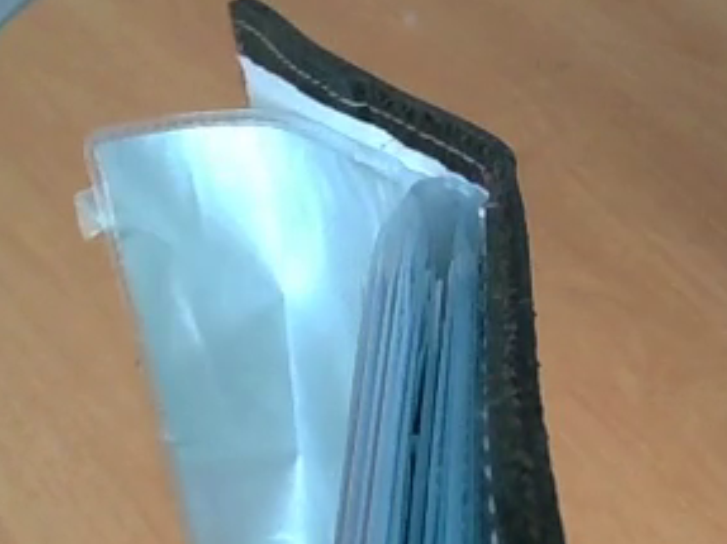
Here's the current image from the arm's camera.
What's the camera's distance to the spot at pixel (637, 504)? Approx. 41.7 centimeters
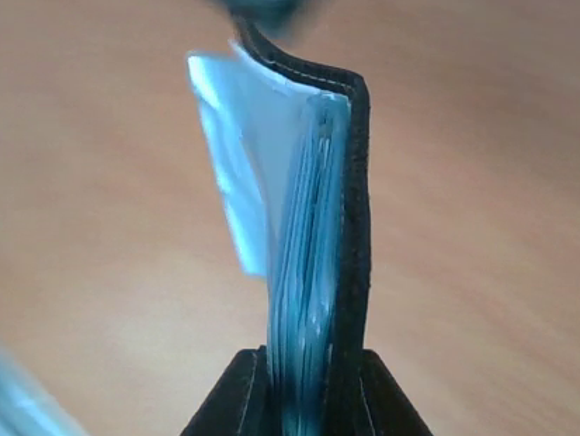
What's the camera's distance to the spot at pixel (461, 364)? Approx. 33.7 centimeters
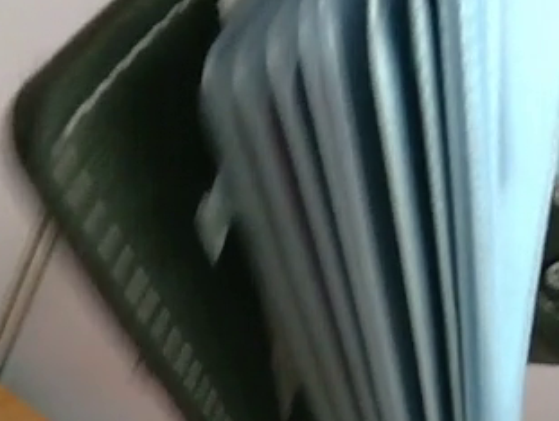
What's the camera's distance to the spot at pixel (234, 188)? Approx. 7.0 centimeters
